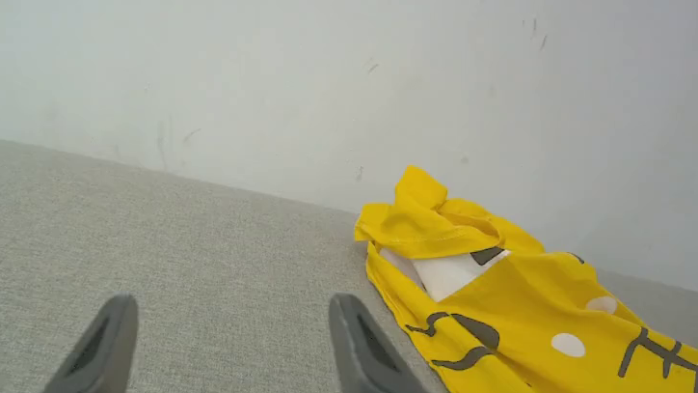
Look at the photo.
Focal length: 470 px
Query: Guess how far the pale wall at (x=118, y=20) is from the lens.
Result: About 51.9 cm.
Query: The surface at (x=54, y=58) closer than the surface at (x=419, y=196)? Write 1 for yes and 0 for no.
Result: 0
Query: Need the farther of the surface at (x=290, y=47) and the surface at (x=534, y=178) from the camera.
Result: The surface at (x=534, y=178).
